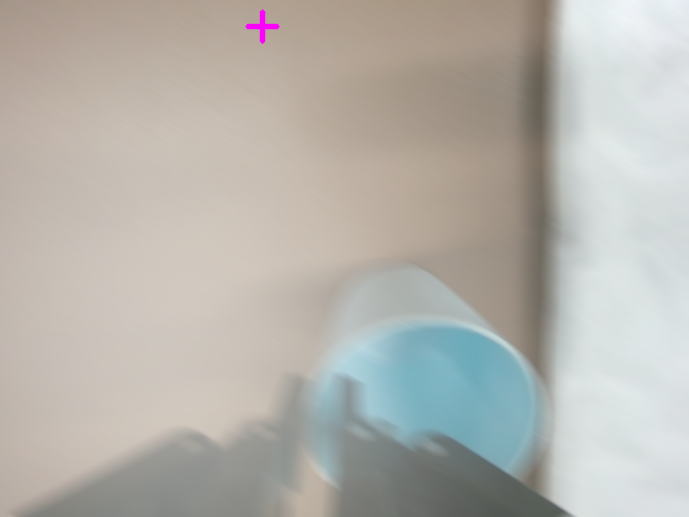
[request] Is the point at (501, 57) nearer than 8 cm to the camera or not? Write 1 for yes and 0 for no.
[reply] 0
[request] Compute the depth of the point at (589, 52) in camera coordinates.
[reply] 16.7 cm
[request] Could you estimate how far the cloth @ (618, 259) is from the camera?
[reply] 19.1 cm
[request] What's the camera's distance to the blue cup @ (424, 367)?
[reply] 20.8 cm
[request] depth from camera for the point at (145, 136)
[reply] 18.5 cm
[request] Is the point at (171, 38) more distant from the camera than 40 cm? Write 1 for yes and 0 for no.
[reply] 0
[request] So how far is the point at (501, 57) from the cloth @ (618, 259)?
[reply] 10.5 cm
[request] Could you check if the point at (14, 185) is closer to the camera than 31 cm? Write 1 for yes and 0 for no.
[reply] 1
